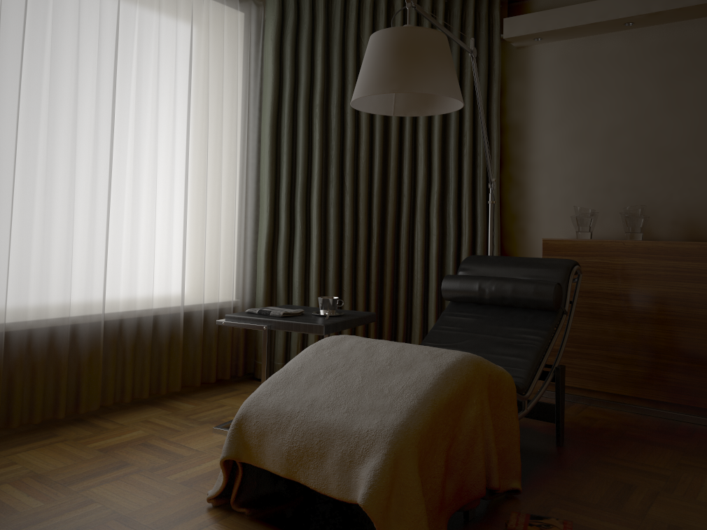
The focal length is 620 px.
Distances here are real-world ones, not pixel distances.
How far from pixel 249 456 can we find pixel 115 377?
1.41 metres

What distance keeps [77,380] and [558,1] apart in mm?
3545

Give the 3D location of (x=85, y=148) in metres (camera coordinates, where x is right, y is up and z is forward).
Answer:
(-1.26, 0.54, 2.86)

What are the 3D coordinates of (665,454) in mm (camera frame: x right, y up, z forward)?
(1316, -793, 2685)

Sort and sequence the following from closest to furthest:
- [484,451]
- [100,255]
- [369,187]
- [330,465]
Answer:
[330,465] → [484,451] → [100,255] → [369,187]

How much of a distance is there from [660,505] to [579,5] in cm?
274

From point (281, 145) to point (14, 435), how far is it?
2.02m

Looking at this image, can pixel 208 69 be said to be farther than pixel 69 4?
Yes

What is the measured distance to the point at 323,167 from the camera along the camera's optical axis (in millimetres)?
3788

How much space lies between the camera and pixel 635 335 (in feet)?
10.7

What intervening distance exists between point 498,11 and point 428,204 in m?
1.33

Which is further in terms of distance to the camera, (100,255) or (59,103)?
(100,255)

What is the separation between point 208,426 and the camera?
9.54 feet

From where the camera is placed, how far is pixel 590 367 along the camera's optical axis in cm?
341

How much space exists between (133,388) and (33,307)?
678 mm

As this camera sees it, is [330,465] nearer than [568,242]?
Yes

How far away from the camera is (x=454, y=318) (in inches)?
118

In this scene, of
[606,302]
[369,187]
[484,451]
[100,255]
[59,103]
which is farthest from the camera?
[369,187]

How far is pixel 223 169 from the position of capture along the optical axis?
3.55 meters

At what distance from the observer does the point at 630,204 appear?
3657 mm

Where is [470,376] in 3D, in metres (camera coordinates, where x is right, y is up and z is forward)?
(0.37, -0.35, 1.99)

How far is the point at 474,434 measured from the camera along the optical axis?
1998mm

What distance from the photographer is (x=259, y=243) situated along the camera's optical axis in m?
3.76
